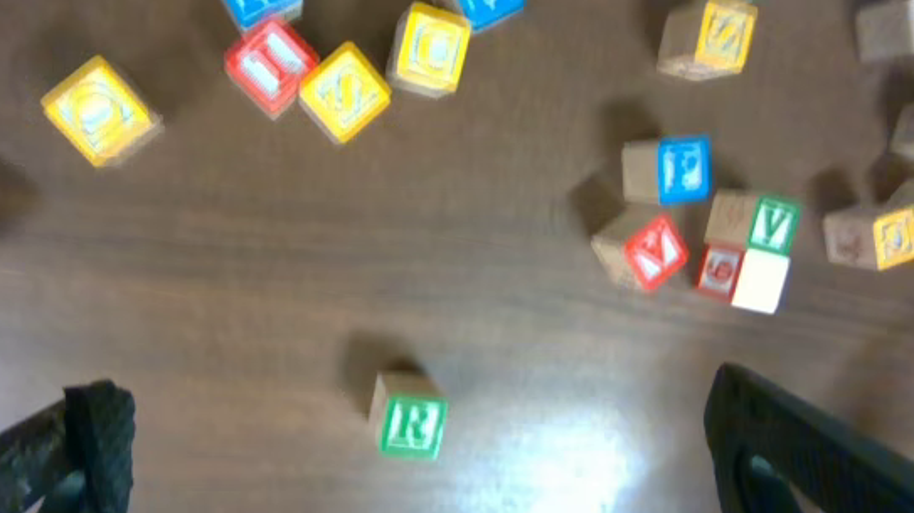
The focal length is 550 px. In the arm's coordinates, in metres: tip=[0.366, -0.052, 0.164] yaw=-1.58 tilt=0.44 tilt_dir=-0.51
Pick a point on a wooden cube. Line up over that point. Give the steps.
Wooden cube: at (408, 414)
Spot straight below the gripper: (318, 255)
Gap right in the image ≈ 0.041 m
Gap up in the image ≈ -0.075 m
Image right, in the arm's axes = (cos(yaw), sin(yaw)) = (cos(-1.58), sin(-1.58)) = (-0.009, -1.000)
Image up, in the arm's axes = (-sin(yaw), cos(yaw)) = (1.000, -0.009)
Move = gap right × image right + gap up × image up = 0.041 × (-0.009, -1.000) + (-0.075) × (1.000, -0.009) = (-0.075, -0.040) m
Goal = tip + move = (0.366, -0.052) + (-0.075, -0.040) = (0.291, -0.092) m
Distance to move = √((-0.075)² + (-0.040)²) = 0.085 m
Already lined up (within 0.02 m)? 0.085 ≥ 0.02, so no
